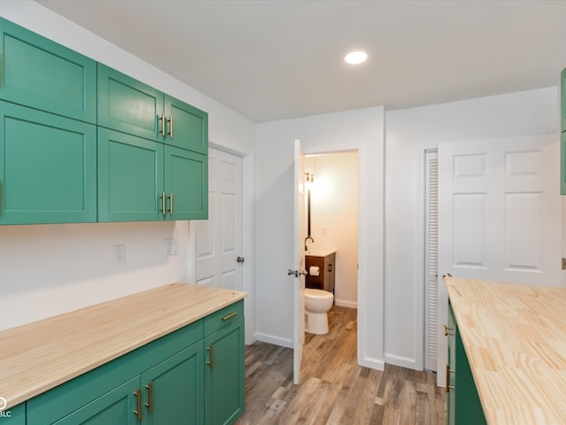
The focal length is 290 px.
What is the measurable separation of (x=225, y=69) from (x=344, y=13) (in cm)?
93

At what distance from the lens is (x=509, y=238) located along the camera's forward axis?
231 centimetres

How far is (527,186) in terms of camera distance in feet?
7.43

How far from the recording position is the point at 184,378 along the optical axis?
1.52 metres

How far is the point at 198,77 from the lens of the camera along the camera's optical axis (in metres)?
2.20

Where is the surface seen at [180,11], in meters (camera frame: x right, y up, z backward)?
(-0.52, 1.01, -1.47)

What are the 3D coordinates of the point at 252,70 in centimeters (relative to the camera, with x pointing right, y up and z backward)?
(-22, 101, -207)

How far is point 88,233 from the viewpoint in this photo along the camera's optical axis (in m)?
1.67

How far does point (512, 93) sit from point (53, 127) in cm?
316

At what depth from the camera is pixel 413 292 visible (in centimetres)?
271

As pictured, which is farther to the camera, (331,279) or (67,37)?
(331,279)

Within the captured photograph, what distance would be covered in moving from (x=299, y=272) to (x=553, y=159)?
212cm

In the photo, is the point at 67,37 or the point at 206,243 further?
the point at 206,243

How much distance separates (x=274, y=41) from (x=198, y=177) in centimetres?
98

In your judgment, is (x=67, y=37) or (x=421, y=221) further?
(x=421, y=221)

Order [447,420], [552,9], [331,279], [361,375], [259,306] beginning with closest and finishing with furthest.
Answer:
[552,9] < [447,420] < [361,375] < [259,306] < [331,279]

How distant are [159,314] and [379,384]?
6.30ft

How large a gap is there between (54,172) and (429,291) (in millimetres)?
2865

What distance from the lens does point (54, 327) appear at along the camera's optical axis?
138 cm

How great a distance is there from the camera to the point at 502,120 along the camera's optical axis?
2.44 m

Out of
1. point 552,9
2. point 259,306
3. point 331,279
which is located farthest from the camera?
point 331,279

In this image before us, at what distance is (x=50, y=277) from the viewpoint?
1497mm

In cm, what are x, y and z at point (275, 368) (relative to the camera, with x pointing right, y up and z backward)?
(-7, -143, -268)
